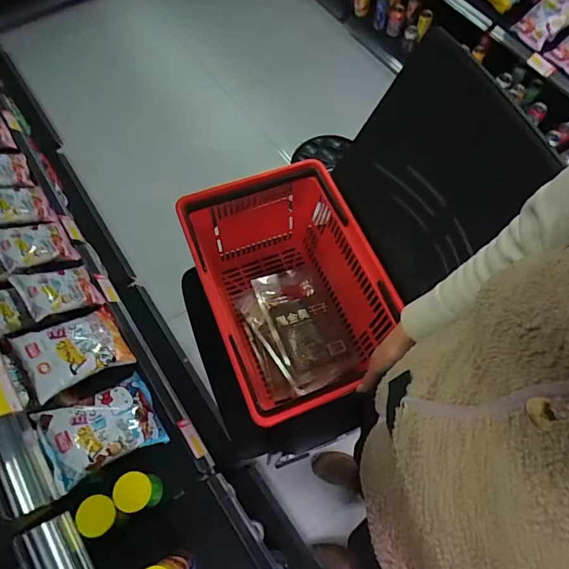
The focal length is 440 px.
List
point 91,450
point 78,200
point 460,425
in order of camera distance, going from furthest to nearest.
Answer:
point 78,200 > point 91,450 > point 460,425

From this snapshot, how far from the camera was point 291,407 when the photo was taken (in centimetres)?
70.4

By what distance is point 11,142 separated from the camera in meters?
1.220

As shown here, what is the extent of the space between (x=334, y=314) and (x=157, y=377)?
0.433 m

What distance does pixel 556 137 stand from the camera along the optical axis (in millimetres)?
1597

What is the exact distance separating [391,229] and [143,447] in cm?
69.2

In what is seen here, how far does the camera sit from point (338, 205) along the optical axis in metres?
0.881

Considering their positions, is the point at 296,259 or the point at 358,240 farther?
the point at 296,259

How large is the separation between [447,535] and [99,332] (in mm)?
874

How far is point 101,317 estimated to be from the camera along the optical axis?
3.322 feet

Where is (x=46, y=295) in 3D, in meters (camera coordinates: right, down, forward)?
(-0.535, 0.025, 0.990)

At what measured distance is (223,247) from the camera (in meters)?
1.037

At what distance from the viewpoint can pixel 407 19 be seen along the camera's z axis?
6.321ft

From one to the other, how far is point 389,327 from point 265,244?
0.397 metres

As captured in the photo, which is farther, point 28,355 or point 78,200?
point 78,200

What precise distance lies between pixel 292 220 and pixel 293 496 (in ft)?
2.552

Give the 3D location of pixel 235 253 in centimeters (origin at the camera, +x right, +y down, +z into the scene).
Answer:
(-11.8, -7.4, 106.2)

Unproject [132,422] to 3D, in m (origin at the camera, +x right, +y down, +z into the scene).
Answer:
(-0.317, 0.289, 0.919)

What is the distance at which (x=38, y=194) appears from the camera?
117.2 cm

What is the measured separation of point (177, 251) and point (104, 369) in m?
0.467

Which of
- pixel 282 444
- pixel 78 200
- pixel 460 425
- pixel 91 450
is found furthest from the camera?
pixel 78 200

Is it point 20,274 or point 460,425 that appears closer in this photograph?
point 460,425

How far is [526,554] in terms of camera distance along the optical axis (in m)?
0.222
